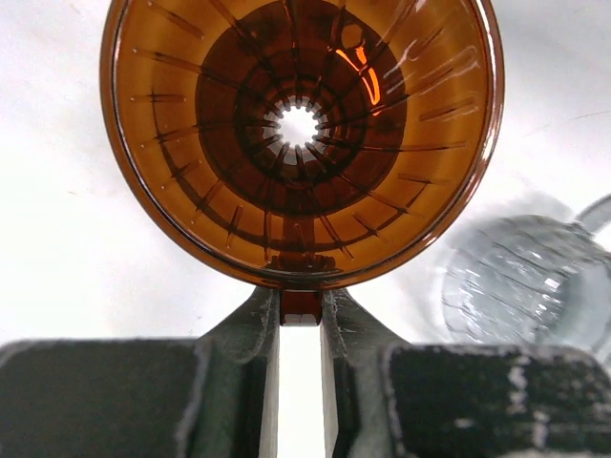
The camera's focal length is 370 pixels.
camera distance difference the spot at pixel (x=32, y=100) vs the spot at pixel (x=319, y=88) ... 4.3 inches
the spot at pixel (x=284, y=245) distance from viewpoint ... 4.9 inches
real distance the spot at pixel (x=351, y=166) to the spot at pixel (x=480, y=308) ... 6.7 inches
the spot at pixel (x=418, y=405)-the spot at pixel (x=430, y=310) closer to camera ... the spot at pixel (x=418, y=405)
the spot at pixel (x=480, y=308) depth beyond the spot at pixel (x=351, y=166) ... 4.0 inches
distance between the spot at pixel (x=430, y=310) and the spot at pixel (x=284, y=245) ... 7.2 inches
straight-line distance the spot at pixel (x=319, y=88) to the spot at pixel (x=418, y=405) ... 6.6 inches
